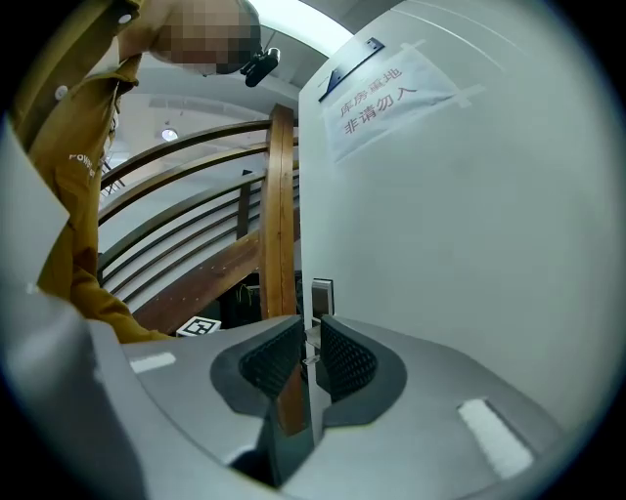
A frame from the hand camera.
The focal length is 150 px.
<question>Work out whether pixel 239,221 or pixel 219,260 is the more distant one. Reply in plain English.</question>
<answer>It's pixel 239,221.</answer>
<question>checking depth order, pixel 424,227 or pixel 366,164 nearer the camera? Reply in plain English.</question>
<answer>Pixel 424,227, I think.</answer>
<question>Is pixel 444,242 set back farther from the camera than pixel 219,261? True or false?</question>
<answer>false</answer>
<question>Could you estimate how far pixel 436,170 is from the camera? Reply in plain English.</question>
<answer>Depth: 16.8 cm.</answer>
